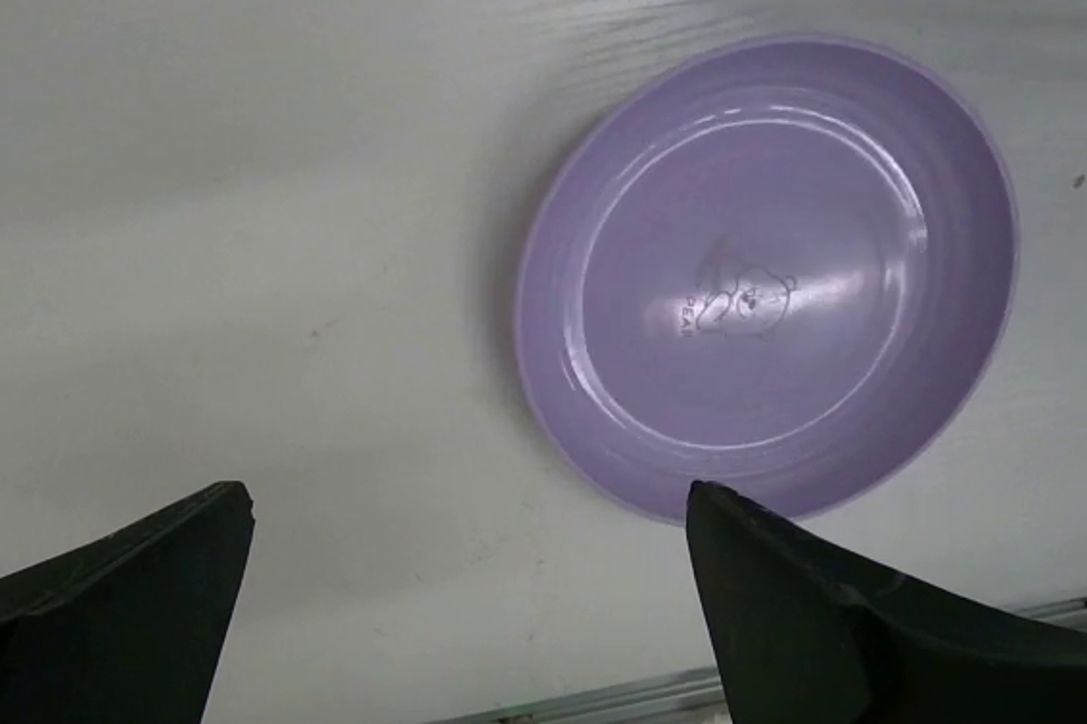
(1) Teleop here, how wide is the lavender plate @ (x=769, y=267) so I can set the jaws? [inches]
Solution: Roughly 8.0 in
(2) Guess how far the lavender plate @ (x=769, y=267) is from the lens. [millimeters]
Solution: Roughly 311 mm
